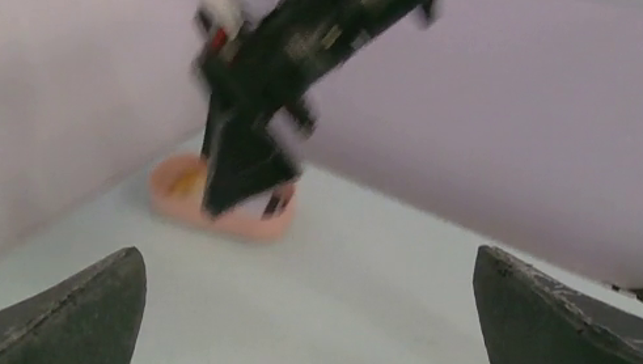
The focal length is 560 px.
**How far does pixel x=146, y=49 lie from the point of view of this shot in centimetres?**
Approx. 75.3 centimetres.

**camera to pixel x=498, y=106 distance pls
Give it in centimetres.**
Approx. 73.2 centimetres.

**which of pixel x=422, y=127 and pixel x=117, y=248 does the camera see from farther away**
Pixel x=422, y=127.

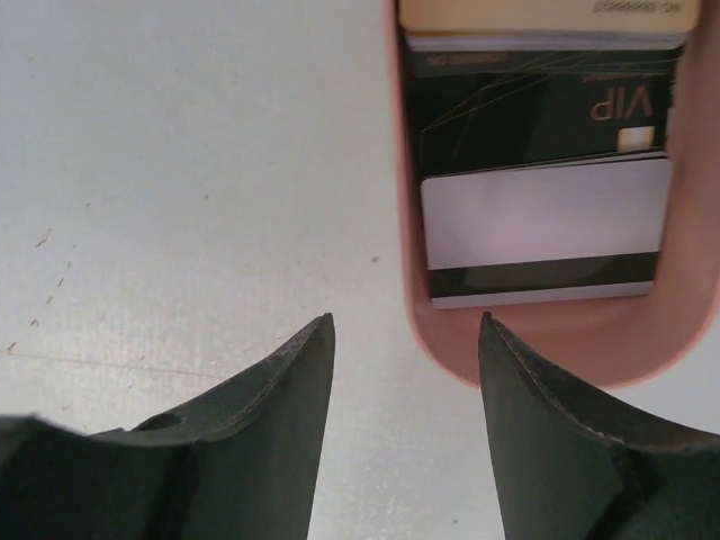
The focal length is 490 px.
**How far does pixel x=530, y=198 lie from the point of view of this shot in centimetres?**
Approx. 16.9 centimetres.

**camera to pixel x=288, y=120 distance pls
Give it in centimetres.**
Approx. 18.2 centimetres.

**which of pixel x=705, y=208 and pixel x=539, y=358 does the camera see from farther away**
Pixel x=705, y=208.

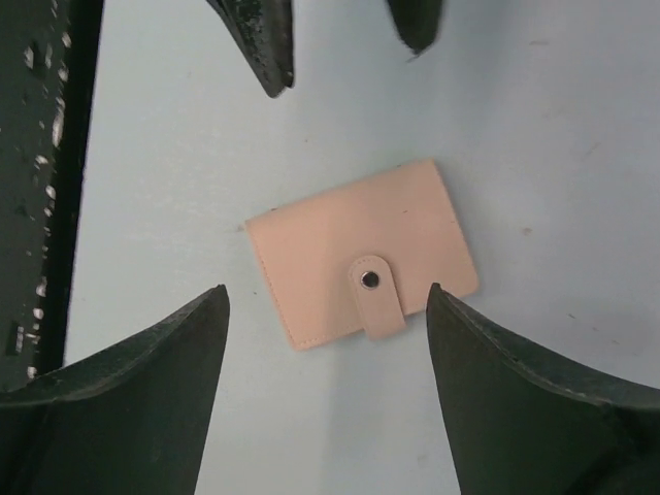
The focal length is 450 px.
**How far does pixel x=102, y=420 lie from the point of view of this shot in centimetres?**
Approx. 6.6 centimetres.

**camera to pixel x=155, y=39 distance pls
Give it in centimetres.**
Approx. 23.7 centimetres.

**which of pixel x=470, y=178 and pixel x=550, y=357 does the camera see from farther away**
Pixel x=470, y=178.

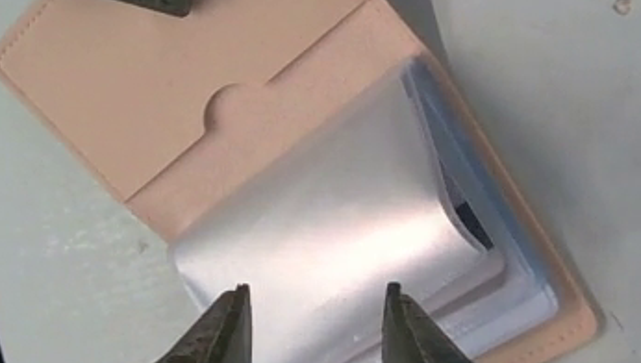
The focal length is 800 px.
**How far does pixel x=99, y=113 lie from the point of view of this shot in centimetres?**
Approx. 22.8 centimetres.

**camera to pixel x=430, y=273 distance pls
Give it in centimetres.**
Approx. 18.9 centimetres.

